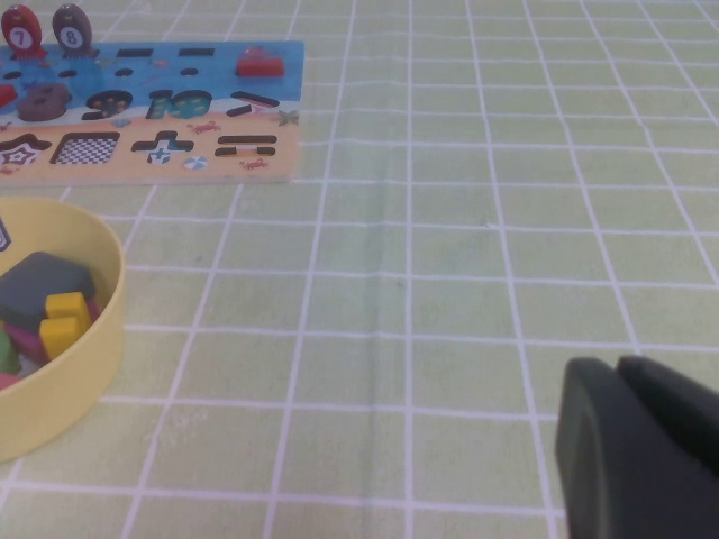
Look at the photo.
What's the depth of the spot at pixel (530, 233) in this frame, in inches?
14.2 inches

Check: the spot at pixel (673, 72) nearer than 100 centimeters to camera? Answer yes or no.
yes

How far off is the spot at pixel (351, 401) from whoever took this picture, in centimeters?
28.4 centimeters

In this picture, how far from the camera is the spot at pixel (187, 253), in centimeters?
36.4 centimeters

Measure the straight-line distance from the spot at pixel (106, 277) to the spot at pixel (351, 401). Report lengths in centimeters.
12.8 centimeters

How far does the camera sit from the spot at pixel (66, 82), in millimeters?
499 millimeters

